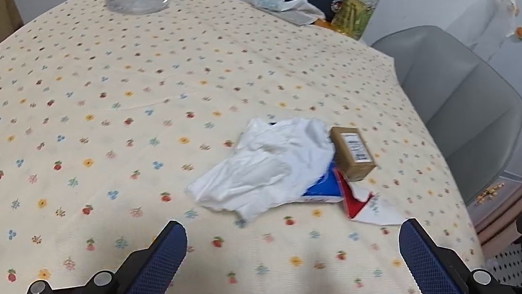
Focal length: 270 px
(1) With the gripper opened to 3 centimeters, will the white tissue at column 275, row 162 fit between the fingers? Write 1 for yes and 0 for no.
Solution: 0
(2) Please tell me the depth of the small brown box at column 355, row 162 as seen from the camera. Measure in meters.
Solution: 0.224 meters
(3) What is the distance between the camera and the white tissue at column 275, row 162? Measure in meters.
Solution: 0.164 meters
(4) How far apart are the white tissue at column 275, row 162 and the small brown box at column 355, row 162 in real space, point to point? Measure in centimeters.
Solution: 8.8 centimeters
